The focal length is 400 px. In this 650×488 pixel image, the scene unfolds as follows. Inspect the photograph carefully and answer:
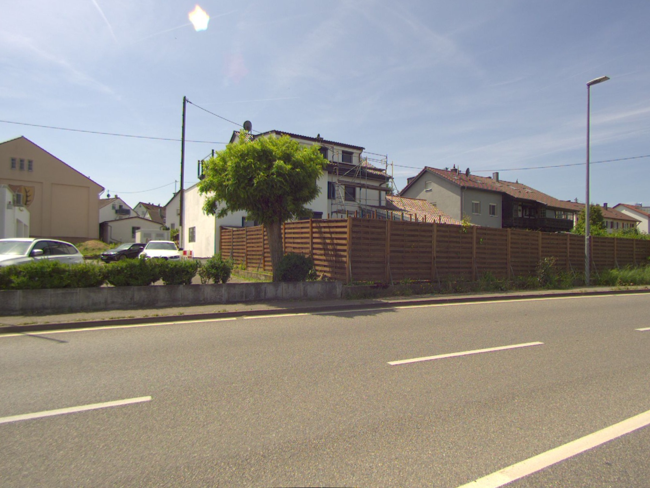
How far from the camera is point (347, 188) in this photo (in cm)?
3114

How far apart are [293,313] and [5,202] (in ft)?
55.3

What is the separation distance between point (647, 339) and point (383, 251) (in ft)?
21.0

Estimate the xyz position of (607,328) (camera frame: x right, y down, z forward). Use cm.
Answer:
(524, 151, 752)

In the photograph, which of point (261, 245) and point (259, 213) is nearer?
point (259, 213)

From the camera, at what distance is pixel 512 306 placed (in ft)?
33.6

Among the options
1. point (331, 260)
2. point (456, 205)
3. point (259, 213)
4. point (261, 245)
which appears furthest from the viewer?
point (456, 205)

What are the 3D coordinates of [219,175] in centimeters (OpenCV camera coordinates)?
(-273, -171, 1029)

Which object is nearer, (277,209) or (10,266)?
(10,266)

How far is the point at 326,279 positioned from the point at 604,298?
8.60 metres

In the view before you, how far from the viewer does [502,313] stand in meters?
9.07

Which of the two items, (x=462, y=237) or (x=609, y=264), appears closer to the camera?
(x=462, y=237)

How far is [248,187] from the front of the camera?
9925mm

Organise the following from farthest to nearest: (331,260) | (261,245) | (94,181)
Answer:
1. (94,181)
2. (261,245)
3. (331,260)

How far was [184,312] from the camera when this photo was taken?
7926 mm

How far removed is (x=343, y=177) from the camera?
30727 mm

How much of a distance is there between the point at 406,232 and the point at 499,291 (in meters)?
3.26

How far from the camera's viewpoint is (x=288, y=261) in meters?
10.4

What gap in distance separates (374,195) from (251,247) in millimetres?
17436

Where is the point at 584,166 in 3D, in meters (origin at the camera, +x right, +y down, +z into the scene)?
(10.72, -3.09, 16.77)

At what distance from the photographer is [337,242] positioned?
11581mm

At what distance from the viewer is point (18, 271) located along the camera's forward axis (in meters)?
7.89

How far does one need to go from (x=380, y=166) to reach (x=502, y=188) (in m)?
18.2
